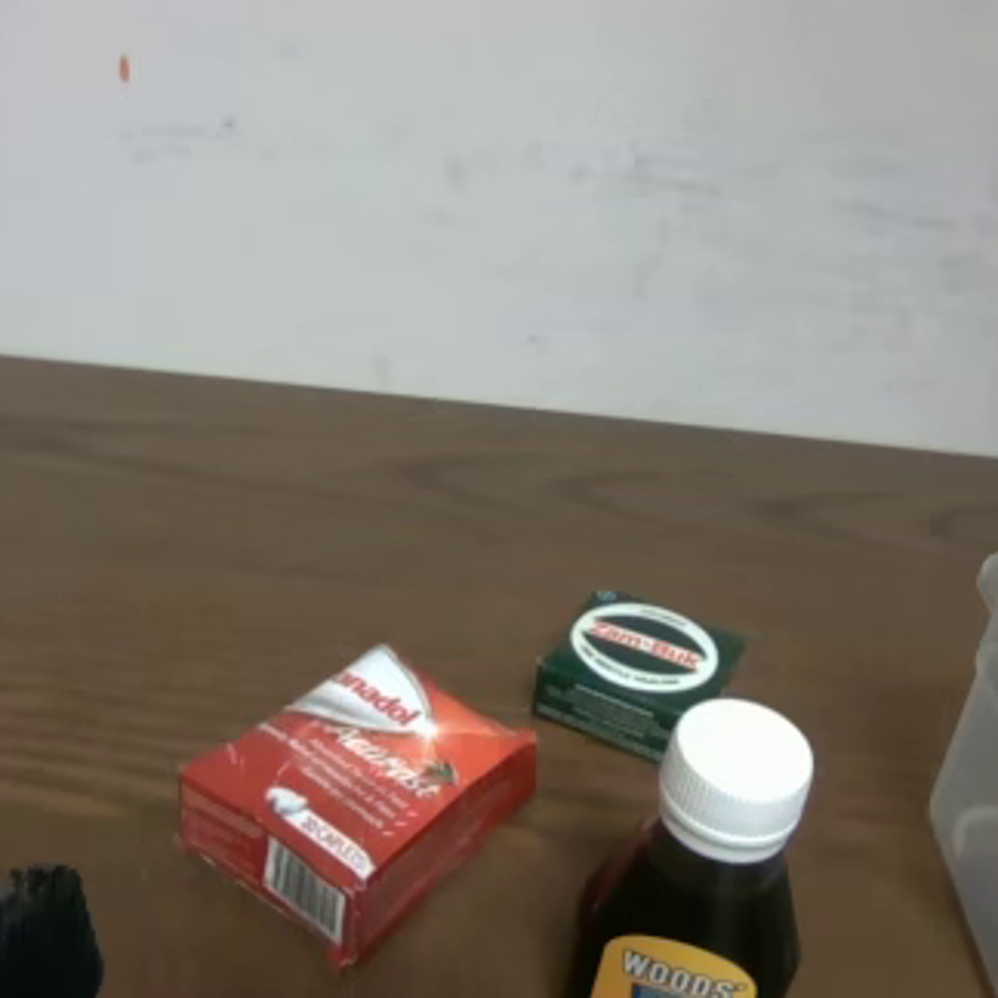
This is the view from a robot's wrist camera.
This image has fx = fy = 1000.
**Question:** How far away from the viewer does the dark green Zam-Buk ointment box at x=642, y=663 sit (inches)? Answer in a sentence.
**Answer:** The distance from the camera to the dark green Zam-Buk ointment box at x=642, y=663 is 14.6 in.

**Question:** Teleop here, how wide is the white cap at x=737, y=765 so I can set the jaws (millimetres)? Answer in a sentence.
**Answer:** A grasp on the white cap at x=737, y=765 requires a jaw opening of about 28 mm.

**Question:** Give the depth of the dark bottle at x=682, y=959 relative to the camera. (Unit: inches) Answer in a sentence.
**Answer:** The dark bottle at x=682, y=959 has a depth from the camera of 8.7 in.

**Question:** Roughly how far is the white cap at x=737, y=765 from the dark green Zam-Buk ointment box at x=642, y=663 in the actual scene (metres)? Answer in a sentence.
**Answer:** A straight line from the white cap at x=737, y=765 to the dark green Zam-Buk ointment box at x=642, y=663 would be 0.166 m long.

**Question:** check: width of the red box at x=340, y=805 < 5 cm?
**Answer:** no

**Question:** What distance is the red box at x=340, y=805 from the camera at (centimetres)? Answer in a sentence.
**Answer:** The estimated depth of the red box at x=340, y=805 from the camera is 28.1 cm.

